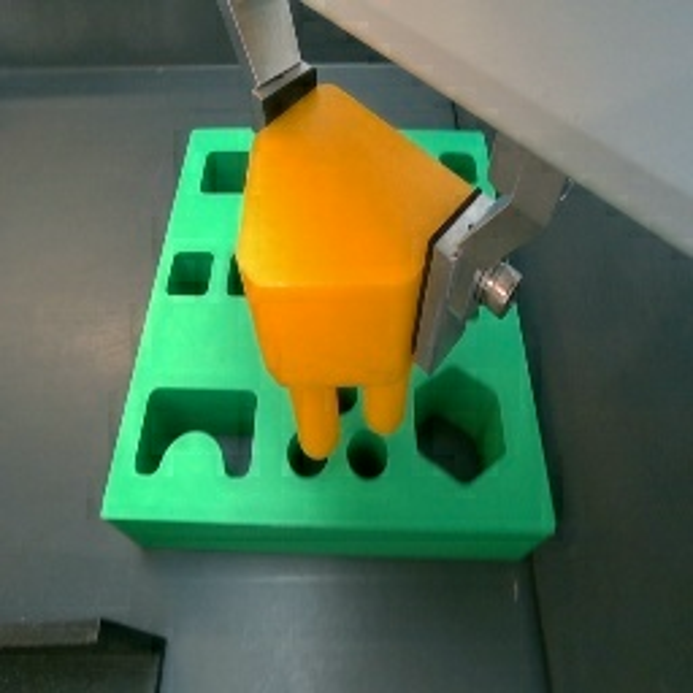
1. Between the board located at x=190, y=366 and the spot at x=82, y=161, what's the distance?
25.3 centimetres
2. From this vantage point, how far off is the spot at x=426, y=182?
12.4 centimetres
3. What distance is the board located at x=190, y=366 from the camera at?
24.6 centimetres
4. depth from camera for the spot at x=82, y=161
39.2 centimetres
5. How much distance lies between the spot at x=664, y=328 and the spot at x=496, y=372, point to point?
8.6 centimetres
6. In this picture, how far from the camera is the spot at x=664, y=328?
22.2 centimetres
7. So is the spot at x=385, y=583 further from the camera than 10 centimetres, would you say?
yes
